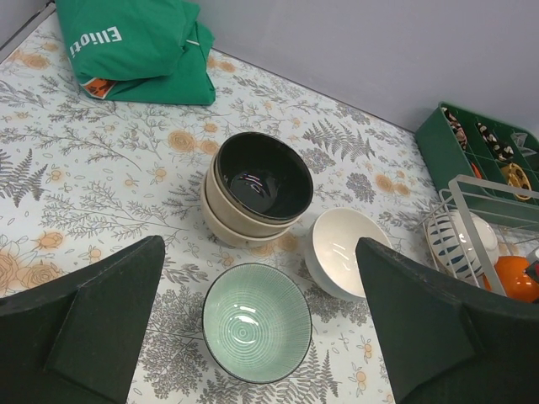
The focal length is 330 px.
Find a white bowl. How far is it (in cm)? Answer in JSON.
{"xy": [344, 252], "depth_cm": 44.1}
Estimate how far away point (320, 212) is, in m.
0.49
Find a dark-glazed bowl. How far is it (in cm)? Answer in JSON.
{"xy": [258, 178], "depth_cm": 39.4}
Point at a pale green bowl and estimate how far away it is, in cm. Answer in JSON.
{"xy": [258, 332], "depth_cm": 36.0}
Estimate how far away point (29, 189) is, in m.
0.35
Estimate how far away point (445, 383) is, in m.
0.08
